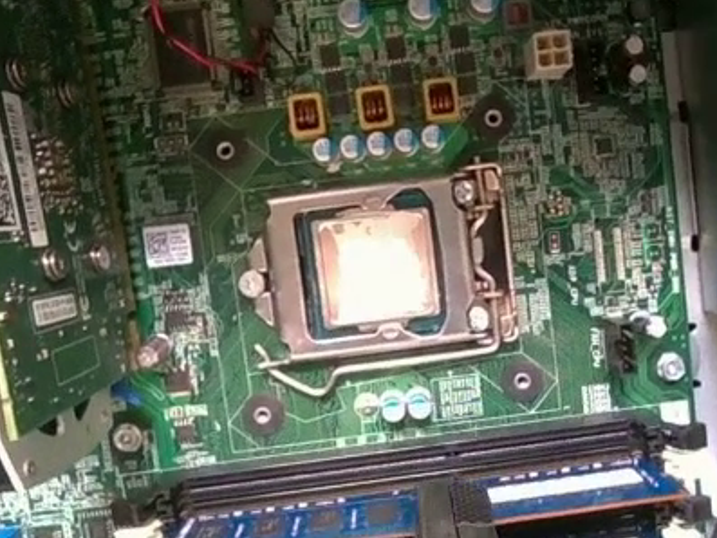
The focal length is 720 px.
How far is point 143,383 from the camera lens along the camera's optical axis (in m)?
0.205

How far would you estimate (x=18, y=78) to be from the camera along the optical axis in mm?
151

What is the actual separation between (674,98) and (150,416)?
0.178 metres

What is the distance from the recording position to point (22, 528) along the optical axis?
207 millimetres

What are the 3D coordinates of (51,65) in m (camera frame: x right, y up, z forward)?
(-0.072, 0.047, 0.170)

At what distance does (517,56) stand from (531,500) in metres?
0.120

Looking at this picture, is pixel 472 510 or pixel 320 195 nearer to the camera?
pixel 472 510

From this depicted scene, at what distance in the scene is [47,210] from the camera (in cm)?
15.8

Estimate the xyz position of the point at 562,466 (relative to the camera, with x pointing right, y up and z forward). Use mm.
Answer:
(57, -55, 195)

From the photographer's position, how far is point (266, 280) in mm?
200

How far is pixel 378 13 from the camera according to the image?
198 millimetres

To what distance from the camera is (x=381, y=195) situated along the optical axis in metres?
0.196

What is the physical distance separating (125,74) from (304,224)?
0.064m

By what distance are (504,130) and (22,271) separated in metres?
0.127

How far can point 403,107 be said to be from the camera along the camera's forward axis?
0.199m

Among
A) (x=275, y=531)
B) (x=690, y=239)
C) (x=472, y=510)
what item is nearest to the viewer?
(x=472, y=510)

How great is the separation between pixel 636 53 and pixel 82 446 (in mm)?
172

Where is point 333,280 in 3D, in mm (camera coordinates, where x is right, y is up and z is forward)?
(-7, -3, 197)

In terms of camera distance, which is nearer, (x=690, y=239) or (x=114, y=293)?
(x=114, y=293)

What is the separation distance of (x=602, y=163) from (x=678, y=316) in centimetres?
5.0

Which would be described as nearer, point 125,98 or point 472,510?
point 472,510

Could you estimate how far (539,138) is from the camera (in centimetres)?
20.0

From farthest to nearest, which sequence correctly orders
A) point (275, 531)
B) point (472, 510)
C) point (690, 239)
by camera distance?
1. point (690, 239)
2. point (275, 531)
3. point (472, 510)
